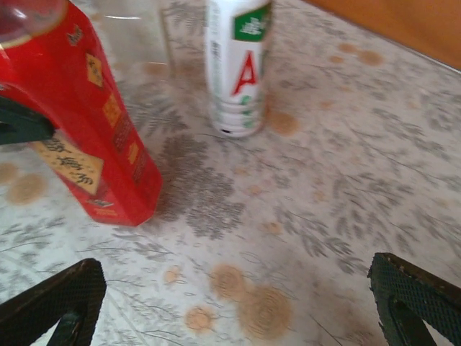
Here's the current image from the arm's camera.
How far ahead of your fingertips is the white bottle at pixel <238, 35>, counting only the way the gripper faces? Answer in a sentence. Answer: The axial distance from the jaws to the white bottle at pixel <238, 35> is 189 millimeters.
Estimate how far the white bottle at pixel <238, 35> sits to the left or right of the gripper tips. Answer in a sentence. Answer: The horizontal offset in the image from the tool tip to the white bottle at pixel <238, 35> is 3 millimeters right.
